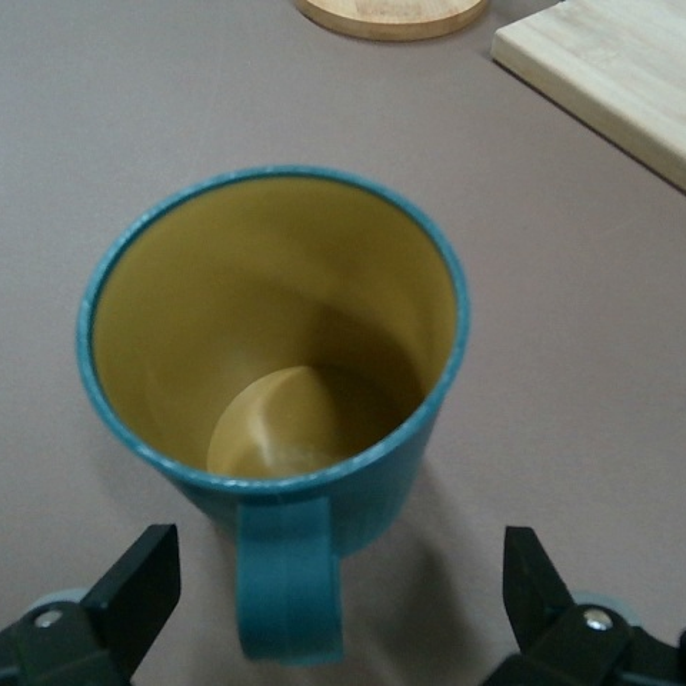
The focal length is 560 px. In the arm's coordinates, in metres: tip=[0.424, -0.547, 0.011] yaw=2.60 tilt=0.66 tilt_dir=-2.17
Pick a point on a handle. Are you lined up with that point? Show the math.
Handle: pixel (289, 592)
Going straight down, the gripper lands at: (341, 558)
Error right in the image: about -0.008 m
Error up in the image: about -0.019 m
Image right, in the arm's axes = (cos(yaw), sin(yaw)) = (cos(2.60), sin(2.60)) = (-0.857, 0.516)
Image up, in the arm's axes = (-sin(yaw), cos(yaw)) = (-0.516, -0.857)
Move = error right * image right + error up * image up = -0.008 * (-0.857, 0.516) + (-0.019) * (-0.516, -0.857) = (0.017, 0.012) m
Target = tip + move = (0.424, -0.547) + (0.017, 0.012) = (0.441, -0.535) m
Distance to move = sqrt(0.017^2 + 0.012^2) = 0.021 m
Lined up (within 0.02 m)? 0.021 >= 0.02, so no
